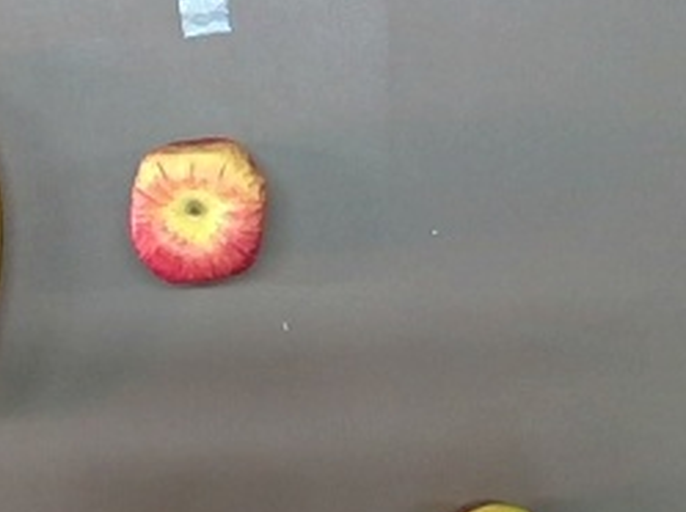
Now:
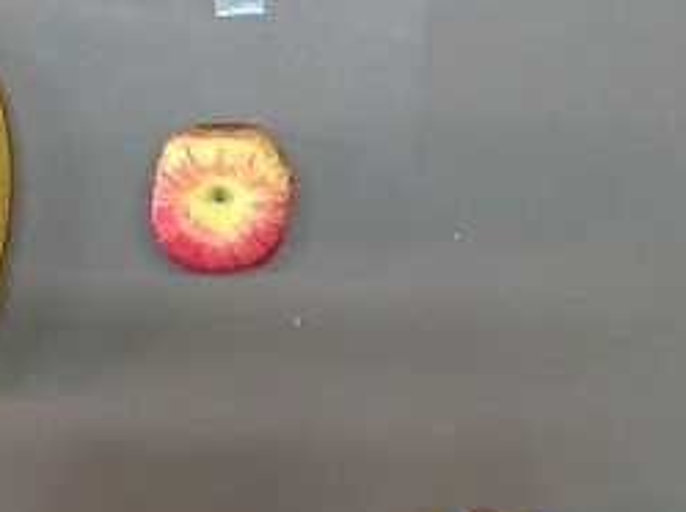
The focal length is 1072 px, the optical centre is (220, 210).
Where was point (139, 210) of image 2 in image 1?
[122, 229]
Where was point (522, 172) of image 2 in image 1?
[493, 165]
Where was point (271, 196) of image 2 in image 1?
[244, 205]
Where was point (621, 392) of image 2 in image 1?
[609, 373]
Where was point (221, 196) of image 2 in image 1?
[196, 209]
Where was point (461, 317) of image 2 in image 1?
[445, 311]
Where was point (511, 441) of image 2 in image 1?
[504, 430]
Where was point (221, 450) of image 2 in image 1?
[222, 457]
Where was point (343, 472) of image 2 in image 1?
[342, 471]
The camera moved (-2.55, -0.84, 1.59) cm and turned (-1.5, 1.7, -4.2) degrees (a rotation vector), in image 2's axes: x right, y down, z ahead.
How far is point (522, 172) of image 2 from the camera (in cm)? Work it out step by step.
In image 1: (493, 165)
Lens distortion: small
Without the rotation = (493, 165) rotated by (1.5, -1.7, 4.2) degrees = (463, 156)
Parallax in x = 463 − 522 = -59 px
Pixels from centre = 463 − 220 = 243 px
Depth = (focal length × move right − pixels from centre × move ahead) ÷ parallax = (1072 × (-2.55) − 243 × 1.59) ÷ (-59) = (-2733.6 − 386.37) ÷ (-59) = -3119.97 ÷ (-59) = 52.9 cm
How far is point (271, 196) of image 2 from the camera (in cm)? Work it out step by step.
In image 1: (244, 205)
Lens distortion: small
Without the rotation = (244, 205) rotated by (1.5, -1.7, 4.2) degrees = (214, 178)
Parallax in x = 214 − 271 = -57 px
Pixels from centre = 214 − 220 = -6 px
Depth = (focal length × move right − pixels from centre × move ahead) ÷ parallax = (1072 × (-2.55) − (-6) × 1.59) ÷ (-57) = (-2733.6 − (-9.54)) ÷ (-57) = -2724.06 ÷ (-57) = 47.8 cm
